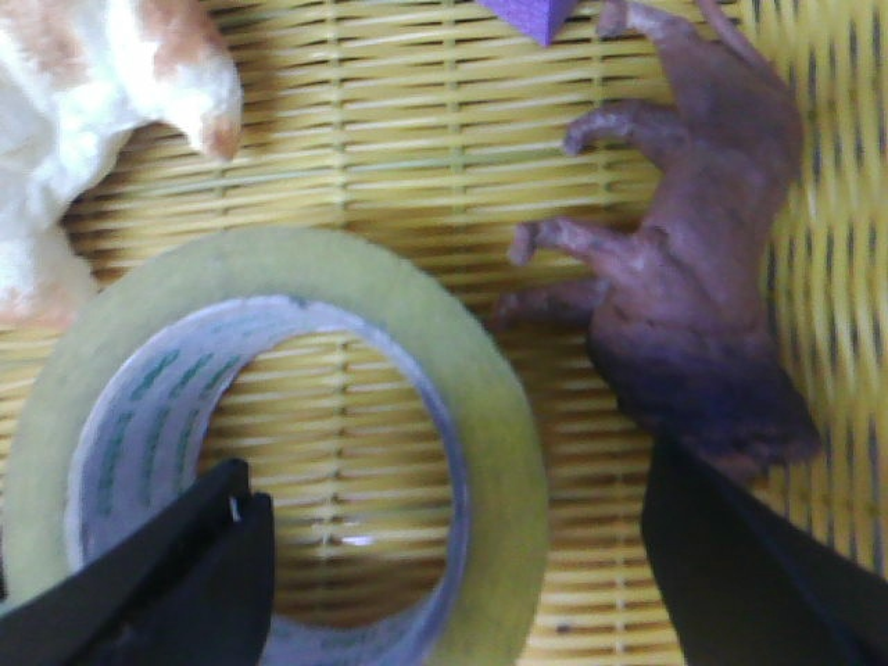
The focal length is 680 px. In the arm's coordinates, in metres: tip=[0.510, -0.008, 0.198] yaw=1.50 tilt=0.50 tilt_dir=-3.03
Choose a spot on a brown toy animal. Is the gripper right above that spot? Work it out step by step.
Brown toy animal: at (670, 305)
Going straight down, the gripper lands at: (463, 495)
Error right in the picture ~ 0.044 m
Error up in the picture ~ 0.037 m
Picture right, in the arm's axes = (cos(yaw), sin(yaw)) = (cos(1.50), sin(1.50)) = (0.071, 0.997)
Picture up, in the arm's axes = (-sin(yaw), cos(yaw)) = (-0.997, 0.071)
Move = error right * picture right + error up * picture up = 0.044 * (0.071, 0.997) + 0.037 * (-0.997, 0.071) = (-0.034, 0.046) m
Target = tip + move = (0.510, -0.008) + (-0.034, 0.046) = (0.476, 0.038) m
Distance to move = sqrt((-0.034)**2 + 0.046**2) = 0.057 m
Lined up (within 0.02 m)? 0.057 >= 0.02, so no
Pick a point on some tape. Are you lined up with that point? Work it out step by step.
Tape: at (131, 385)
Going straight down, the gripper lands at: (463, 495)
Error right in the picture ~ -0.070 m
Error up in the picture ~ 0.022 m
Picture right, in the arm's axes = (cos(yaw), sin(yaw)) = (cos(1.50), sin(1.50)) = (0.071, 0.997)
Picture up, in the arm's axes = (-sin(yaw), cos(yaw)) = (-0.997, 0.071)
Move = error right * picture right + error up * picture up = -0.070 * (0.071, 0.997) + 0.022 * (-0.997, 0.071) = (-0.027, -0.068) m
Target = tip + move = (0.510, -0.008) + (-0.027, -0.068) = (0.483, -0.076) m
Distance to move = sqrt((-0.027)**2 + (-0.068)**2) = 0.073 m
Lined up (within 0.02 m)? 0.073 >= 0.02, so no
